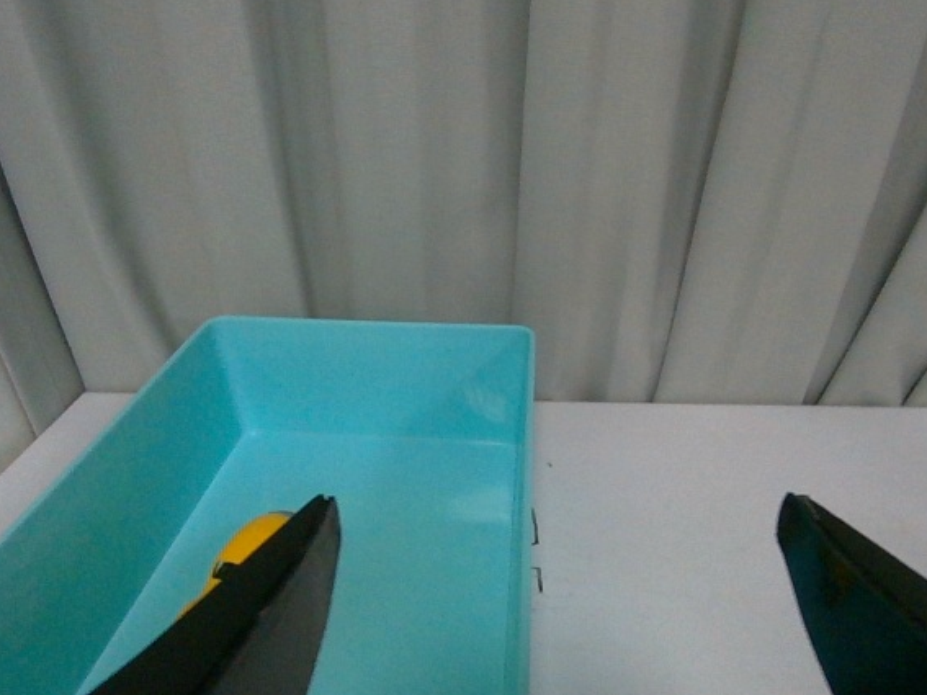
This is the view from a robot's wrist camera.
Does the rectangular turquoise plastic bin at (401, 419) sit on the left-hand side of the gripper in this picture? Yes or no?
Yes
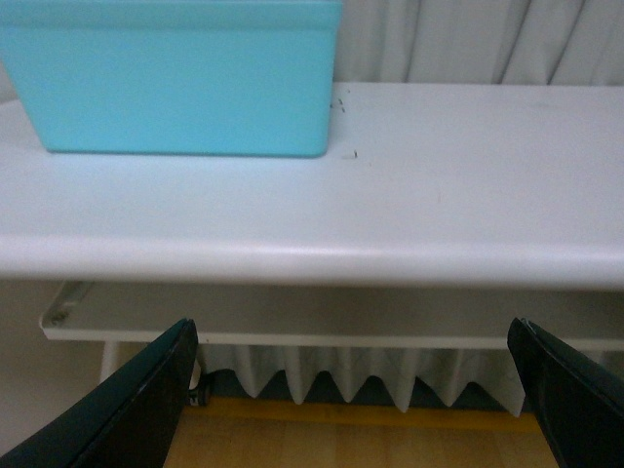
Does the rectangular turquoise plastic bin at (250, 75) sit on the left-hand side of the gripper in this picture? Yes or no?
Yes
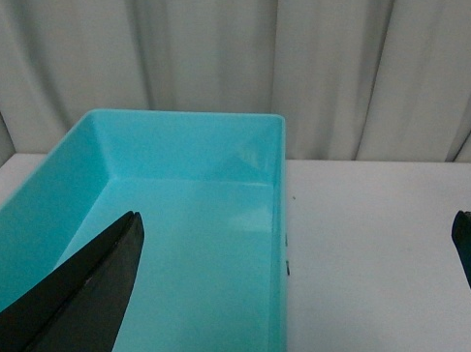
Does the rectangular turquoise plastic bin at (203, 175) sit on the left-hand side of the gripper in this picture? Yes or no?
Yes
